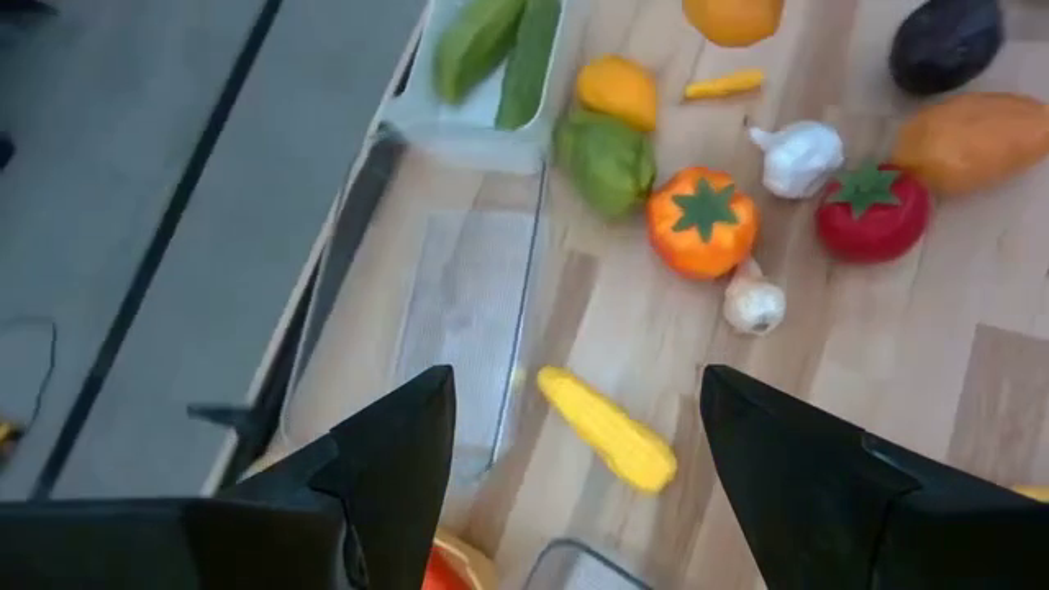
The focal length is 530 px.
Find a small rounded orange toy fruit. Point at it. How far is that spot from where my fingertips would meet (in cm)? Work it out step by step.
Where the fingertips would meet: at (578, 394), depth ≈ 11.0 cm
Small rounded orange toy fruit: at (700, 212), depth ≈ 37.1 cm
Forward = object depth − fingertip depth = 37.1 − 11.0 = 26.1 cm
Right of the fingertips ≈ 11.0 cm
Down from the fingertips ≈ -8.2 cm
Straight-line distance = √(forward² + right² + down²) = √(26.1² + 11.0² + (-8.2)²) = 29.5 cm
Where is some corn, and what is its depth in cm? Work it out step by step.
Location: (635, 453)
Edge pixels: (538, 381), (669, 479)
Span in pixels = √((669 − 538)² + (479 − 381)²) = 164 px
Real span ≈ 11.7 cm
Distance from the camera = focal length × real span / span in pixels = 530 × 11.7 / 164 = 37.8 cm
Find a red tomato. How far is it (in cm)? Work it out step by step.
Location: (876, 210)
Edge pixels: (874, 166), (874, 263)
Span in pixels = 263 − 166 = 97 px
Real span ≈ 6.4 cm
Distance from the camera = focal length × real span / span in pixels = 530 × 6.4 / 97 = 35.0 cm
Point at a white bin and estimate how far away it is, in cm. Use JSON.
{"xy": [453, 131], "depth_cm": 40.8}
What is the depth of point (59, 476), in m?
1.583
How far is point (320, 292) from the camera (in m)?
0.491
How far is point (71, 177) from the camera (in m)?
1.894
